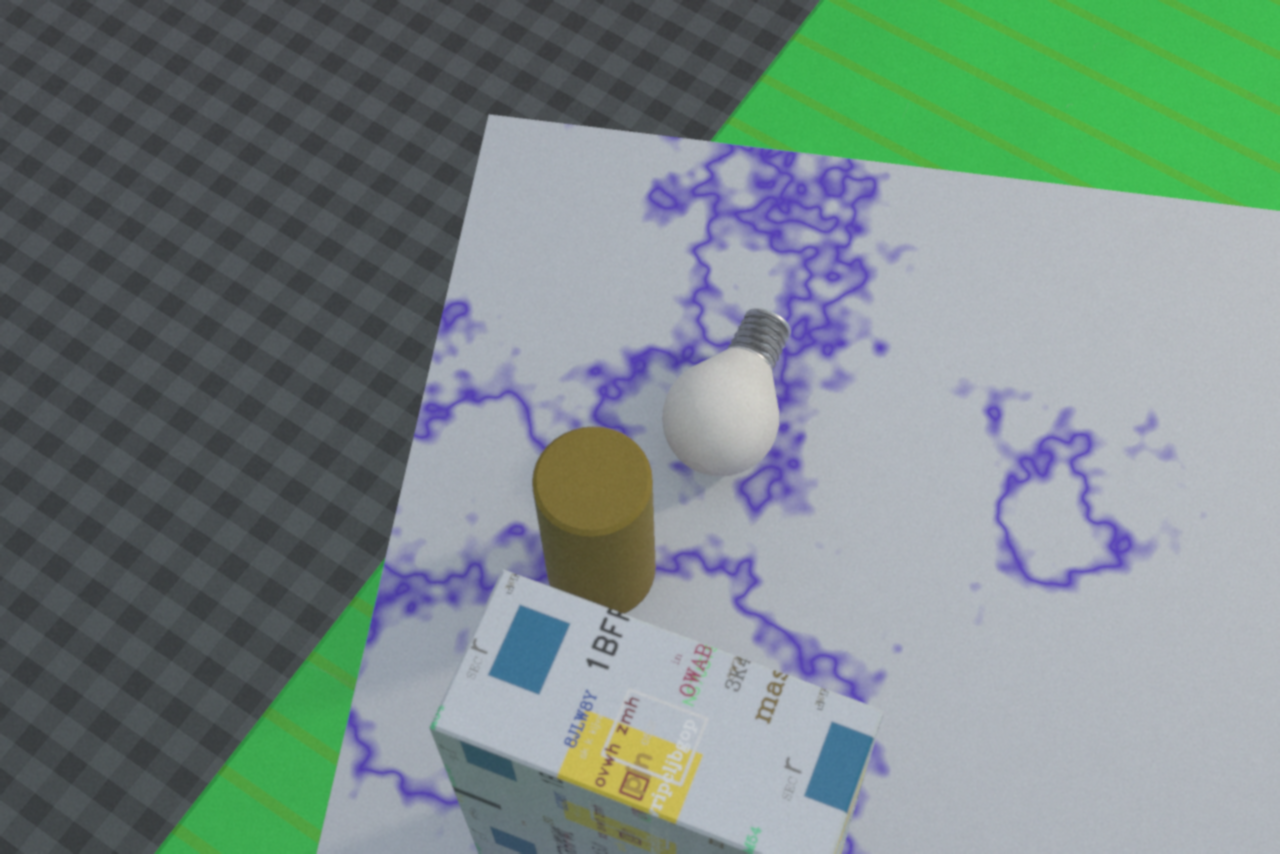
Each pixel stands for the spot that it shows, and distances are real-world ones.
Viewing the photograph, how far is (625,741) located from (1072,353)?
28.8 centimetres

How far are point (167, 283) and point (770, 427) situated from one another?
1.145 metres

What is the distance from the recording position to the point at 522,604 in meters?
0.451

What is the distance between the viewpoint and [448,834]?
596mm

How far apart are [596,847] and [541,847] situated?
0.097 ft

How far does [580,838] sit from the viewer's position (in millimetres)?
478

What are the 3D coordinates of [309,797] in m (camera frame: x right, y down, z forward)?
(-0.101, 0.114, 0.602)

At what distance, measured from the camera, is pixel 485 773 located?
0.457 metres

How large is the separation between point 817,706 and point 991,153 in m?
0.318

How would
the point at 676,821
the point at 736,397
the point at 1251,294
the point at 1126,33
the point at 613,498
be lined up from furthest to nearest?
the point at 1126,33 → the point at 1251,294 → the point at 736,397 → the point at 613,498 → the point at 676,821

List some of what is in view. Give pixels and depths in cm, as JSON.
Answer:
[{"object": "bulb", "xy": [729, 401], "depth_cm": 61.7}]

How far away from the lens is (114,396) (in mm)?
1626

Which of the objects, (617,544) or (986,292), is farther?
(986,292)

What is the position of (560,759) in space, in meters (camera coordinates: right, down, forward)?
(-0.018, 0.074, 0.435)

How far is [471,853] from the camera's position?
594mm

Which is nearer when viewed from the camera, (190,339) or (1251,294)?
(1251,294)

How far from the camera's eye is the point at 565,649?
0.446 metres

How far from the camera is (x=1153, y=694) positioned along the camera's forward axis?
2.005ft
